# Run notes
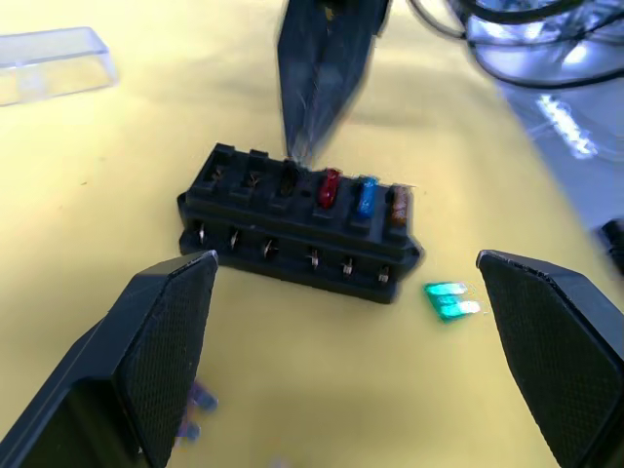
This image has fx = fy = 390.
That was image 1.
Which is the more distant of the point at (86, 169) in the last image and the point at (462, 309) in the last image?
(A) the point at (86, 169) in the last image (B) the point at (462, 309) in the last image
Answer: (A) the point at (86, 169) in the last image
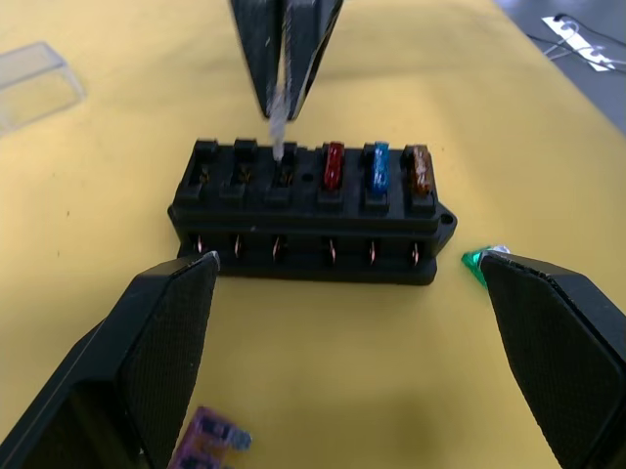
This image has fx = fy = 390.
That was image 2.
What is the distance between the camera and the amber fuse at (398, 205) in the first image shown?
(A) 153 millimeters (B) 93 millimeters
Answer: (A) 153 millimeters
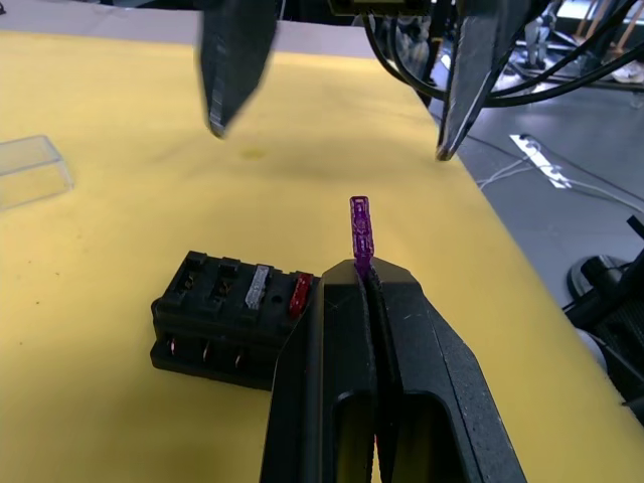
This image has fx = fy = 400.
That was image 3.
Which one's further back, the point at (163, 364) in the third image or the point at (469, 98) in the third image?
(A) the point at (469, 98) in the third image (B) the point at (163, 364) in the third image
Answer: (B) the point at (163, 364) in the third image
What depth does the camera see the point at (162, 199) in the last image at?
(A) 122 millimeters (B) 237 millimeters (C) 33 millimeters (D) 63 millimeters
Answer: (B) 237 millimeters
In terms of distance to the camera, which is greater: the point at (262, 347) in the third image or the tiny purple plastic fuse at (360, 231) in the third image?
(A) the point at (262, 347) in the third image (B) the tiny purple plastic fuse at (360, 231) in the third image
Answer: (A) the point at (262, 347) in the third image
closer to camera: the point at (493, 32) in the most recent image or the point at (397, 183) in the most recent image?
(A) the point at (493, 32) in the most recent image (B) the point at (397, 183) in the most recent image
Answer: (A) the point at (493, 32) in the most recent image
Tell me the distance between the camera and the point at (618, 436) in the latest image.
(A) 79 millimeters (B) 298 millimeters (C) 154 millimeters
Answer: (C) 154 millimeters
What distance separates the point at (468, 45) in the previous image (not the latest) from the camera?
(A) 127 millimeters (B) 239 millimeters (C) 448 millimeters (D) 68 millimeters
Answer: (B) 239 millimeters
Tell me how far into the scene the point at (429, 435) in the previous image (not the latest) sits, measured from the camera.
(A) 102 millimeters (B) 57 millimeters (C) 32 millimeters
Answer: (A) 102 millimeters
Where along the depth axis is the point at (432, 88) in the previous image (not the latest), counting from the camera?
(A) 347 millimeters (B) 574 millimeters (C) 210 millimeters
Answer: (C) 210 millimeters
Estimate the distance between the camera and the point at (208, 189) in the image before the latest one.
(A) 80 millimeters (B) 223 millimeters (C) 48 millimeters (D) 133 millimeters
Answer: (D) 133 millimeters
